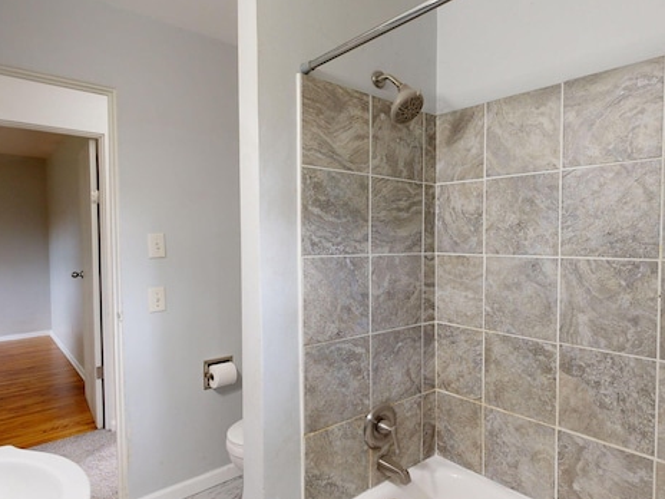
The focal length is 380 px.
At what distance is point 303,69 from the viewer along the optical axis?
3.69ft

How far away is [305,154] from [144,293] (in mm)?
1287

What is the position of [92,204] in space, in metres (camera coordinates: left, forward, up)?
(1.45, 2.57, 0.28)

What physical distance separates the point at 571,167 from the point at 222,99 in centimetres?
184

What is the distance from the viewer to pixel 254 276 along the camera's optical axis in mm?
1106

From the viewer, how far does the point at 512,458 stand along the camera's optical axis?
123cm

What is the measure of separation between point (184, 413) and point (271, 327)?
135 cm

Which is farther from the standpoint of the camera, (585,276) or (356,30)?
(356,30)

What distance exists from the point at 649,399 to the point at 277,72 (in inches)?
53.2

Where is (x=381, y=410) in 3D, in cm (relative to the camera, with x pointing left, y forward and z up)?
(-17, 129, -55)

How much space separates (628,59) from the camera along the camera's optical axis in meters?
0.96

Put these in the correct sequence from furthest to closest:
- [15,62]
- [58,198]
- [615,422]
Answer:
[58,198], [15,62], [615,422]

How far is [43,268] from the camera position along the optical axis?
5.41 meters

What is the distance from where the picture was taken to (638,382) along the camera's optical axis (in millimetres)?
944

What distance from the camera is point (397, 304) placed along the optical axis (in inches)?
53.4

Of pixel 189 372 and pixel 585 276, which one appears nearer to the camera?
pixel 585 276

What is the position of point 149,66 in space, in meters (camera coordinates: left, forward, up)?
(0.87, 2.00, 0.89)

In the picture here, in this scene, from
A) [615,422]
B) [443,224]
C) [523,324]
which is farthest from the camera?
[443,224]

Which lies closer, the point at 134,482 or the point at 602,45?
the point at 602,45

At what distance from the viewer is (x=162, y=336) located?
6.73 feet

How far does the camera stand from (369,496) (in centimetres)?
125

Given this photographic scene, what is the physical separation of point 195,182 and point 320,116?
46.6 inches

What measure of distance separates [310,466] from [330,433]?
0.11 metres
